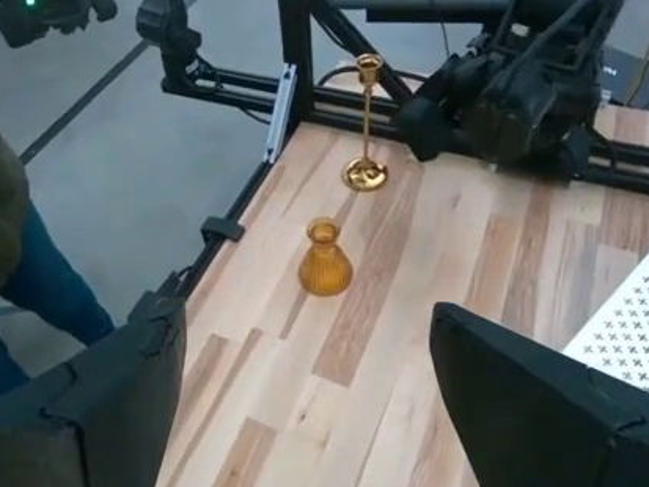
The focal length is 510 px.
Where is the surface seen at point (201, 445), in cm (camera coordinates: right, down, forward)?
(-13.2, 21.7, 53.5)

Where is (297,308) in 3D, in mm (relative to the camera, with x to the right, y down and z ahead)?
(-35, 81, 634)

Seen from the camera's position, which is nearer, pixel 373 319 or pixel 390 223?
pixel 373 319

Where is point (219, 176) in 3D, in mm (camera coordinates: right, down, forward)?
(-393, -248, 1854)

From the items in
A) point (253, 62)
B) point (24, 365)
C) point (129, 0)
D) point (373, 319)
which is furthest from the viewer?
point (129, 0)

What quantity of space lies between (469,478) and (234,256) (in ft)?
1.23

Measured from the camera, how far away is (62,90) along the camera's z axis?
220.4cm

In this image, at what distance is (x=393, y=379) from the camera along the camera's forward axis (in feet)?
1.91

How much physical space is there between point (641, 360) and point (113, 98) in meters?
2.21

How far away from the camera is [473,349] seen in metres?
0.09

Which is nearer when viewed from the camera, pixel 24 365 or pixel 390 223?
pixel 390 223

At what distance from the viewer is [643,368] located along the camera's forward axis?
442 millimetres

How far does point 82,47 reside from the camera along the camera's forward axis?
7.897ft

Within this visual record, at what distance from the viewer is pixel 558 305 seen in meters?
0.63

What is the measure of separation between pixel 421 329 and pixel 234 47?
2036mm

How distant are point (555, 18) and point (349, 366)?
39.6cm

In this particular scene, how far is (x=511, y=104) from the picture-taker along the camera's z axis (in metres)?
0.45

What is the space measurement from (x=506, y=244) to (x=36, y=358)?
4.451 ft

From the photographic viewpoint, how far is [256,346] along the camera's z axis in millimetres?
603

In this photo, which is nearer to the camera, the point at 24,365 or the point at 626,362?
the point at 626,362

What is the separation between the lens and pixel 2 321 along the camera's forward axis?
4.906 feet

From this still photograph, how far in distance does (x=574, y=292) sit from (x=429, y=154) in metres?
0.25

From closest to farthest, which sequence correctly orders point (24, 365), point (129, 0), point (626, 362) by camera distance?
point (626, 362), point (24, 365), point (129, 0)
